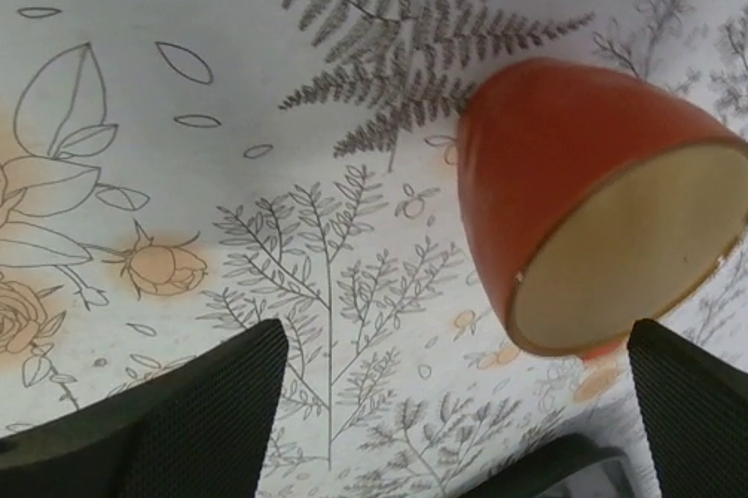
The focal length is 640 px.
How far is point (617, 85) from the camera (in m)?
0.135
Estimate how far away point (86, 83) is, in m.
0.116
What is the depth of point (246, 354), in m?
0.116
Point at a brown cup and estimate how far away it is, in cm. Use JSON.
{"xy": [610, 182], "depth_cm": 11.5}
